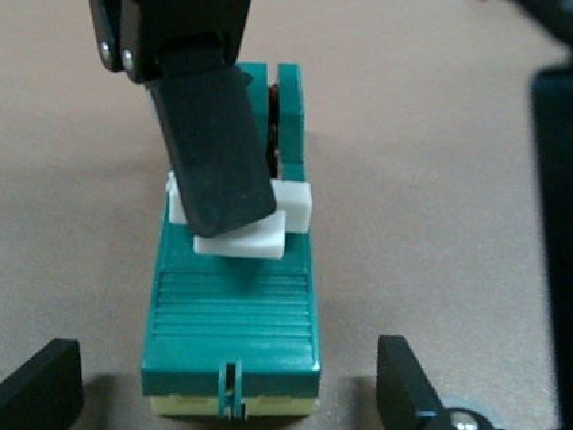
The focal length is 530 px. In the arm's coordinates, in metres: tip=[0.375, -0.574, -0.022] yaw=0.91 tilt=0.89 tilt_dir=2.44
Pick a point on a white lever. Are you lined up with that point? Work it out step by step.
White lever: pixel (260, 240)
Spot straight below the gripper: (228, 366)
Gap right in the picture ≈ 0.009 m
Gap up in the picture ≈ 0.005 m
Picture right, in the arm's axes = (cos(yaw), sin(yaw)) = (cos(0.91), sin(0.91)) = (0.614, 0.790)
Picture up, in the arm's axes = (-sin(yaw), cos(yaw)) = (-0.790, 0.614)
Move = gap right · picture right + gap up · picture up = 0.009 · (0.614, 0.790) + 0.005 · (-0.790, 0.614) = (0.002, 0.010) m
Goal = tip + move = (0.375, -0.574) + (0.002, 0.010) = (0.377, -0.564) m
Length of the move = √(0.002² + 0.010²) = 0.010 m
Lined up (within 0.02 m)? 0.010 < 0.02, so yes
